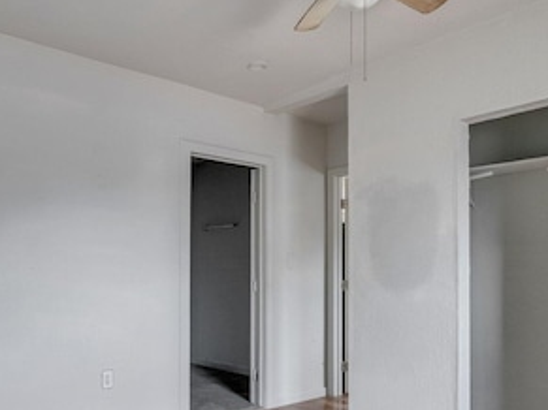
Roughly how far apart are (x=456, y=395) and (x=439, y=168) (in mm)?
1313

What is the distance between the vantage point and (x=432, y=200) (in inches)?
120

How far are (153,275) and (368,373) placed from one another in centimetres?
160

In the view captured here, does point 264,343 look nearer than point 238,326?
Yes

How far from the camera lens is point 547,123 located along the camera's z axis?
343 centimetres

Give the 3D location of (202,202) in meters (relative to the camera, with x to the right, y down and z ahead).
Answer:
(-0.91, 0.00, 6.29)

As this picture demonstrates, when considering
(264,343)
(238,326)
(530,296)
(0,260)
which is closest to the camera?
(0,260)

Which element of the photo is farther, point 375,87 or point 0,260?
point 375,87

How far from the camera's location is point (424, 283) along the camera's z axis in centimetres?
301

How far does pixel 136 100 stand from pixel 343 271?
2.28 m

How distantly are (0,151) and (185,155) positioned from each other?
4.08 ft

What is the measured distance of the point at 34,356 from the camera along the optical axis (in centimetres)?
281

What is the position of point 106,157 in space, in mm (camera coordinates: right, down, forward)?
(-1098, -290, 3290)

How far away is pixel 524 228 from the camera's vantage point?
3423 mm

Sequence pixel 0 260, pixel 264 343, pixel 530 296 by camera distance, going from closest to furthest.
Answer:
pixel 0 260, pixel 530 296, pixel 264 343

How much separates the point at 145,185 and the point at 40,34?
107 cm

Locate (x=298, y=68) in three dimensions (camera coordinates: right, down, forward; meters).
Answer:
(0.15, -0.87, 3.51)

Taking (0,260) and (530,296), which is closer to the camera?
(0,260)

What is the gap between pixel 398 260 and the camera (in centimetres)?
316

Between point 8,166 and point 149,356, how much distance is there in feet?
4.92

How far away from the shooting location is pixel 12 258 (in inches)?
110

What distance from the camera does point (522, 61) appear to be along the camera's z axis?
2780 mm

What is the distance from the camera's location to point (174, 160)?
11.9ft
